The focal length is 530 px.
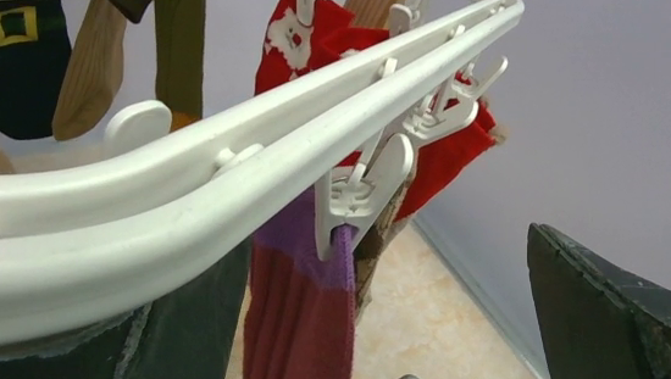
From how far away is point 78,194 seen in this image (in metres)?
0.079

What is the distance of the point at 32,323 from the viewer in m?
0.072

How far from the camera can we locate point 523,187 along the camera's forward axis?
74.7cm

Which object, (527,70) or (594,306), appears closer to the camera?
(594,306)

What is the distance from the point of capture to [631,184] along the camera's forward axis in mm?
624

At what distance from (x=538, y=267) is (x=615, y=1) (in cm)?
59.2

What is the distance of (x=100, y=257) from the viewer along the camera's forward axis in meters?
0.074

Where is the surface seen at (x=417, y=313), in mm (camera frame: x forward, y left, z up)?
(725, -115, -171)

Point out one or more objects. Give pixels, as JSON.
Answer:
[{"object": "white slatted plastic hanger", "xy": [165, 168]}]

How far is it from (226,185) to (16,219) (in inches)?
1.17

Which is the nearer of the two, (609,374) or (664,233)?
(609,374)

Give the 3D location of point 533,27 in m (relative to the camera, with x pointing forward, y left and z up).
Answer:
(0.681, -0.268, 0.219)

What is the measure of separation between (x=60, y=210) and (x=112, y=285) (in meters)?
0.013

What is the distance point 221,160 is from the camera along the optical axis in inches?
3.91

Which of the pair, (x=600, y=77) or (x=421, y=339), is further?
(x=421, y=339)

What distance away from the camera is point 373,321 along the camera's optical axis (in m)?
0.694

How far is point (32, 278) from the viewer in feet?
0.226
